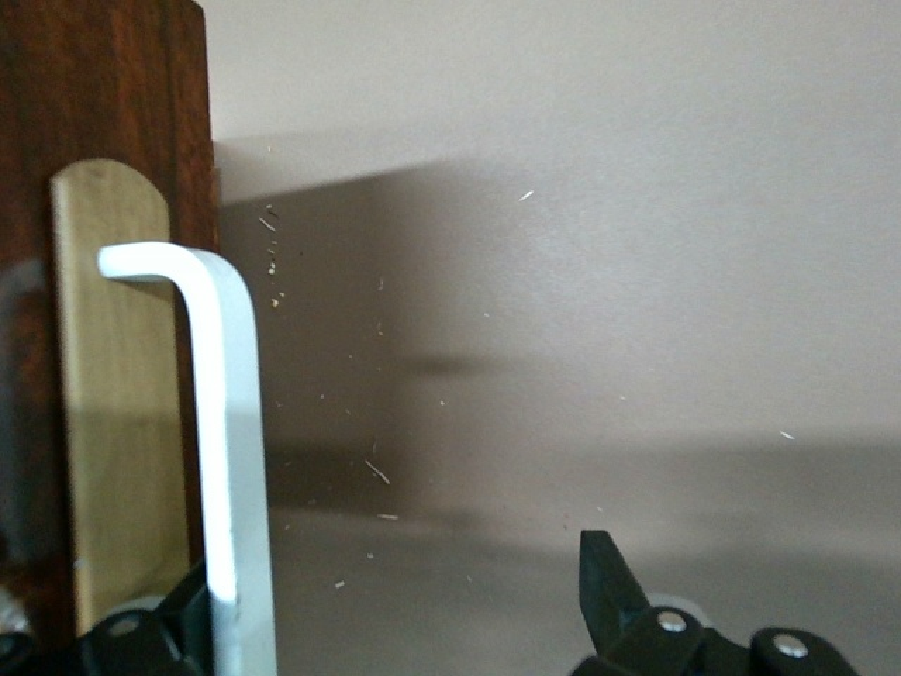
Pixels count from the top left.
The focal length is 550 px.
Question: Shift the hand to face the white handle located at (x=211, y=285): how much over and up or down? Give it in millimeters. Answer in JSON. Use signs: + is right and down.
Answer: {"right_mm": -42, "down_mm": -79}

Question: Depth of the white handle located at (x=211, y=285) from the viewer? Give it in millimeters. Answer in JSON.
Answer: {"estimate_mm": 117}

